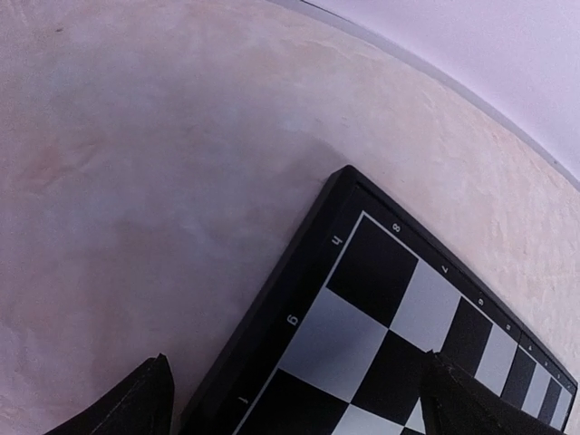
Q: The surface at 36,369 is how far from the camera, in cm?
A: I'd say 8.0cm.
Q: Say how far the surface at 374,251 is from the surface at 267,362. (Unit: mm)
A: The distance is about 63mm.
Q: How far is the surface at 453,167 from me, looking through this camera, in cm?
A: About 16.8cm.
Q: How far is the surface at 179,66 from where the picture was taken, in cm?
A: I'd estimate 12.3cm.
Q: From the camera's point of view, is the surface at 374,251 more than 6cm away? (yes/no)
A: Yes
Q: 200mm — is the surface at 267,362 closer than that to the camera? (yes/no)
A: Yes
